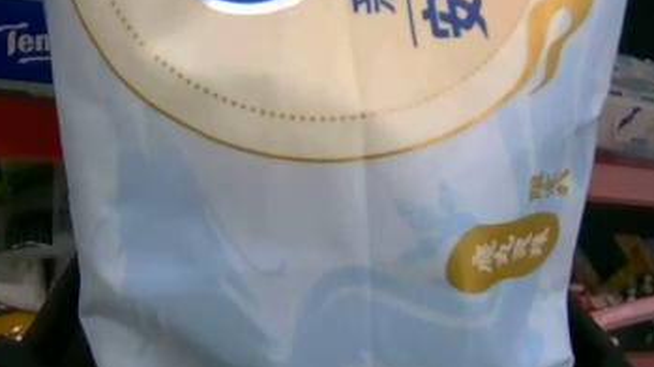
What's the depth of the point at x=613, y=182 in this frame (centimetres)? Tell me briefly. Close to 58.4 cm.
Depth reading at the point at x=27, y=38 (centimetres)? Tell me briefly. 33.5 cm.
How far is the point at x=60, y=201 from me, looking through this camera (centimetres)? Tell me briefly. Roughly 69.2 cm from the viewpoint.
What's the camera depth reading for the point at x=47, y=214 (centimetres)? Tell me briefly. Approximately 68.7 cm.
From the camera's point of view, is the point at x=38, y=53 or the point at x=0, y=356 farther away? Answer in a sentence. The point at x=0, y=356 is further away.
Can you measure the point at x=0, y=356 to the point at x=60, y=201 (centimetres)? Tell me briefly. Approximately 18.6 cm.
